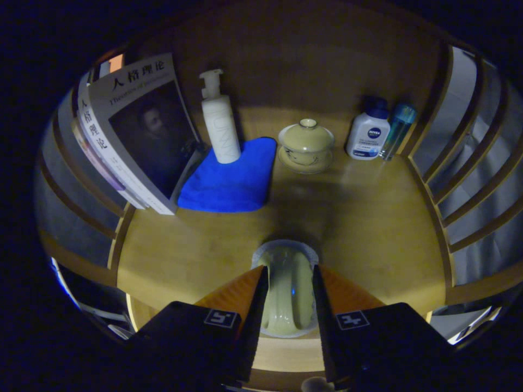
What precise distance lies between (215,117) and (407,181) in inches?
13.92

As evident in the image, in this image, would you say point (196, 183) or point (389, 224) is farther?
point (196, 183)

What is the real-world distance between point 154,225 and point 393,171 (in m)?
0.438

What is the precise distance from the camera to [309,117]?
0.880 feet

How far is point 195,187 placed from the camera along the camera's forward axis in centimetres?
27.0

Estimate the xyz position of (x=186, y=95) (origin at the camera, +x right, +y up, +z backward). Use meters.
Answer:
(-0.137, 0.192, -0.235)

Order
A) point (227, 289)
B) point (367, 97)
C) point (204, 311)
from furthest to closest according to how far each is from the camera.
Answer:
point (367, 97) → point (227, 289) → point (204, 311)

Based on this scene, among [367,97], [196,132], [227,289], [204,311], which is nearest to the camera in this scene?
[204,311]

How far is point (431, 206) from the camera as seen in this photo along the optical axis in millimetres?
196

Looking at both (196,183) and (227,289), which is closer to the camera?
(227,289)

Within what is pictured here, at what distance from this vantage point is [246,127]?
30.6cm

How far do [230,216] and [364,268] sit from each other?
19.7cm

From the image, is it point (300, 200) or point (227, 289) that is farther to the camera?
point (300, 200)

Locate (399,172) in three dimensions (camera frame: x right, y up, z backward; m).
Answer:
(0.258, 0.055, -0.264)

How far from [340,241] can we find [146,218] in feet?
1.029

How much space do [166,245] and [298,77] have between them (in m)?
0.341

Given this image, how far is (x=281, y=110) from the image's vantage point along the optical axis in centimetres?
26.4

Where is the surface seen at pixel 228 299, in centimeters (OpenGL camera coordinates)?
(-2.4, -7.1, -9.0)

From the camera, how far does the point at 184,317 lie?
2.40 inches

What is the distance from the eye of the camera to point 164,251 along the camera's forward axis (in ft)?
0.746

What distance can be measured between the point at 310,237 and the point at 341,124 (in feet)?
0.744

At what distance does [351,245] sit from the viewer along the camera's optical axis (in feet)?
0.665

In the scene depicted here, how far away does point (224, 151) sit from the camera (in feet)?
0.935
